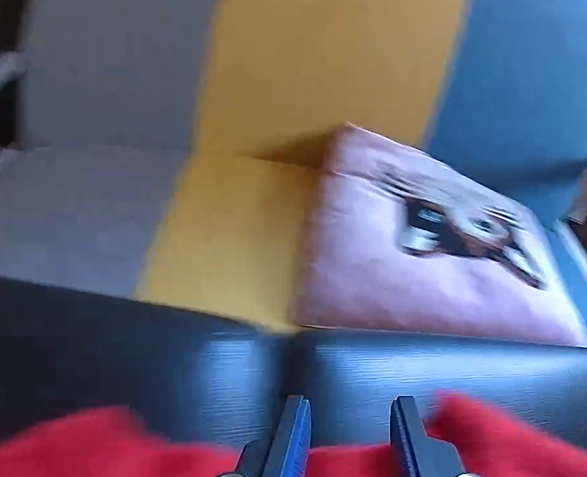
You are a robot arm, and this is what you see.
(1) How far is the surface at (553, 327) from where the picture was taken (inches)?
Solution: 16.2
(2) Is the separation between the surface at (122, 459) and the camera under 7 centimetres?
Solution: no
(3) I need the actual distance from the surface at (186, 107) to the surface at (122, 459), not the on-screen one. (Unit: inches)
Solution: 22.9
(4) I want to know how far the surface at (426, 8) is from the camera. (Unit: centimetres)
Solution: 53.1
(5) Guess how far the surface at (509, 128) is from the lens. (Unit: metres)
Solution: 0.618
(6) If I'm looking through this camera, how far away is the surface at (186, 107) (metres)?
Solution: 0.619
